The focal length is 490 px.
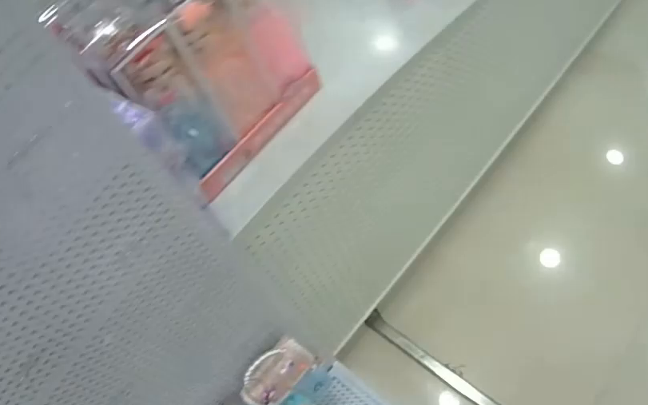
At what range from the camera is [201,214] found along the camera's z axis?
2.212 ft

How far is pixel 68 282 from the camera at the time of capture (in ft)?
1.692

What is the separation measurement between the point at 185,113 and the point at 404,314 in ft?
4.049

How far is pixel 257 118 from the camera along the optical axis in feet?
2.586

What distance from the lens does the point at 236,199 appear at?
803mm

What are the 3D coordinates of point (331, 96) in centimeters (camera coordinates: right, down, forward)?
(1.1, -19.2, 87.6)

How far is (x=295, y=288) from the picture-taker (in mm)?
1030

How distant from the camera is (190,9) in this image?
59.2 cm

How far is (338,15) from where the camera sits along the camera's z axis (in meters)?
1.029

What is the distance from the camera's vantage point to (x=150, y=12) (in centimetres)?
56.6

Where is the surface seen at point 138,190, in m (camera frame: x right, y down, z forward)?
(-0.217, -0.019, 0.546)

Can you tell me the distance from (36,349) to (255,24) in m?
0.565

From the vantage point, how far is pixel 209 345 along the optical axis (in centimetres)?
82.3

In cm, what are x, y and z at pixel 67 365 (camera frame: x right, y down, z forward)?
(-34.7, 20.1, 56.2)
